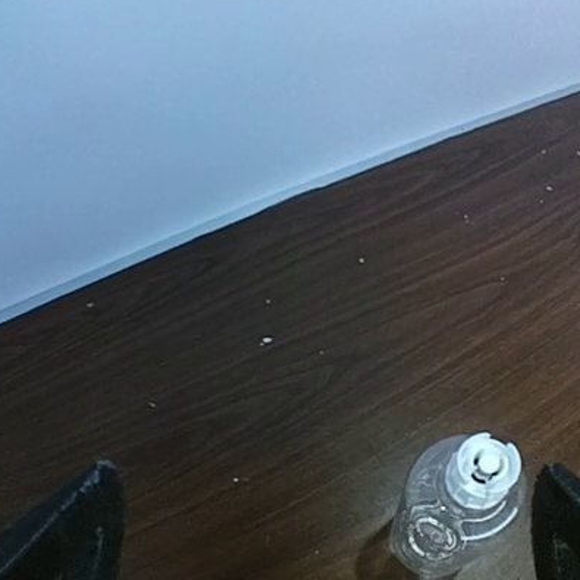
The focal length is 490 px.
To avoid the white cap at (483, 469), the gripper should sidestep left.
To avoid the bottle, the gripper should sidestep left.
